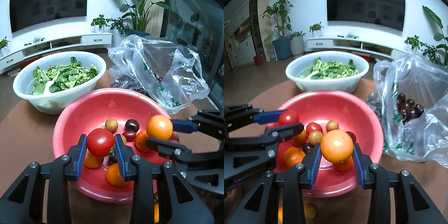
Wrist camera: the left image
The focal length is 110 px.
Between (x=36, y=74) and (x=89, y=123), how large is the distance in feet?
0.728

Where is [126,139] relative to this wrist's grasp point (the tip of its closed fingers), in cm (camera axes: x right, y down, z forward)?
(4.2, 1.8, 6.2)

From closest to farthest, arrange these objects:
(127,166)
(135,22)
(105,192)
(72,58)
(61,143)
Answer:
(127,166)
(105,192)
(61,143)
(72,58)
(135,22)

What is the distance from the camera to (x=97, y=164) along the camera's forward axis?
142mm

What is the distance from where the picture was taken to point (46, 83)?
0.210 m

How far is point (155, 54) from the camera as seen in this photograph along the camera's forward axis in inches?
11.25

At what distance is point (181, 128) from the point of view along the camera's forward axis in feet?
0.407

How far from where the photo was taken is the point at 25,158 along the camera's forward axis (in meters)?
0.140

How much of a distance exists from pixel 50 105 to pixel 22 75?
14.3 cm

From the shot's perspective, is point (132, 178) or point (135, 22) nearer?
point (132, 178)

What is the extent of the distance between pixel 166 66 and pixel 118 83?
0.625ft

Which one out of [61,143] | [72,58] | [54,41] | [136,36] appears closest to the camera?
[61,143]

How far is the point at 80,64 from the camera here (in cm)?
29.9

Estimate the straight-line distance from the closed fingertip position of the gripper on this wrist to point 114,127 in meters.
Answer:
0.068

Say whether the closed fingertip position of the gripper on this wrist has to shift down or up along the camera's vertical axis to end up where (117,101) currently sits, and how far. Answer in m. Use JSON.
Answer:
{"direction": "up", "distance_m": 0.054}

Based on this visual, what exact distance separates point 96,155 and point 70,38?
1.948m

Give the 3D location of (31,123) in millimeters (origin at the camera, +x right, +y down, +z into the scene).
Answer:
(-184, 28, 193)

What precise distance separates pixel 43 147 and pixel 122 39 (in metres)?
1.999

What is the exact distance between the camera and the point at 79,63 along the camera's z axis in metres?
0.291

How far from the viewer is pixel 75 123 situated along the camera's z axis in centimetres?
17.1

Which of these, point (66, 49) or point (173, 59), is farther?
point (66, 49)

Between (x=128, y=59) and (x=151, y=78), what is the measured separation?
76mm

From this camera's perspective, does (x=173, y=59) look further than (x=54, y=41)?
No

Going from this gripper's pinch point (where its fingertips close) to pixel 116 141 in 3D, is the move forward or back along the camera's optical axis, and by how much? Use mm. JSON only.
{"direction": "back", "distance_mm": 23}

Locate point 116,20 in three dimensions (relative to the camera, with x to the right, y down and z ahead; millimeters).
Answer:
(132, -1592, 1359)

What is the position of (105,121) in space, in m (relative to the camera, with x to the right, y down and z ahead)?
(-0.014, 0.019, 0.218)

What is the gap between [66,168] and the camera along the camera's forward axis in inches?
2.61
